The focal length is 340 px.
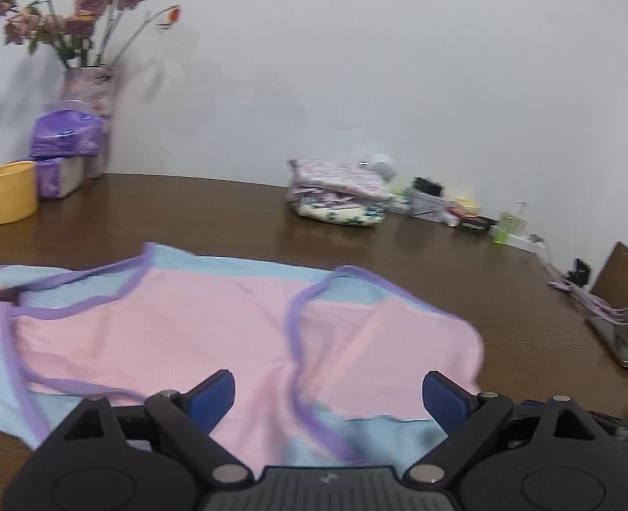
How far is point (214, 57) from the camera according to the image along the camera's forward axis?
2.084ft

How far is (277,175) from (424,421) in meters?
0.672

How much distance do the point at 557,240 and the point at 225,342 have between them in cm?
134.5

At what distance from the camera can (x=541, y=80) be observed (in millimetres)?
802

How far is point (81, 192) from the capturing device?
19.96 inches

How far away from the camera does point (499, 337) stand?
1.166 ft

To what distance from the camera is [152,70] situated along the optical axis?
1.999 feet

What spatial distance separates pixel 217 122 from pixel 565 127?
3.725 feet

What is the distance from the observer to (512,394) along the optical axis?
26.1 cm

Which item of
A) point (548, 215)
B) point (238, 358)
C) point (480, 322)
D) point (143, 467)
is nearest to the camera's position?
point (143, 467)

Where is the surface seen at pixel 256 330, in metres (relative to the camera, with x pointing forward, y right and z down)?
(0.271, -0.048, 0.062)

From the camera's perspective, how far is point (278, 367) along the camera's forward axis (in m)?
0.238

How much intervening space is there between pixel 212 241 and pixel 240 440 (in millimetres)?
291

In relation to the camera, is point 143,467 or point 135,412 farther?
point 135,412

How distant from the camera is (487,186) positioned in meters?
0.933

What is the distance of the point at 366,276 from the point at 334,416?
21.9 cm

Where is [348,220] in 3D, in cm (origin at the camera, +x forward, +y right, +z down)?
(58.9, 6.0, -6.2)

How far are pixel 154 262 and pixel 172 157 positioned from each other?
1.561 ft

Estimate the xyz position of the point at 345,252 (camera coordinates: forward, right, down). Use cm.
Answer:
(48.3, 4.6, -0.4)

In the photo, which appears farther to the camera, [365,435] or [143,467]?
[365,435]

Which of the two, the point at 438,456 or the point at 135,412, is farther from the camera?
the point at 135,412

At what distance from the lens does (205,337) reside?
248mm

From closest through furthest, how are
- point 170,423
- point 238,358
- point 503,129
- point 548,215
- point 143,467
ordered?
point 143,467
point 170,423
point 238,358
point 503,129
point 548,215
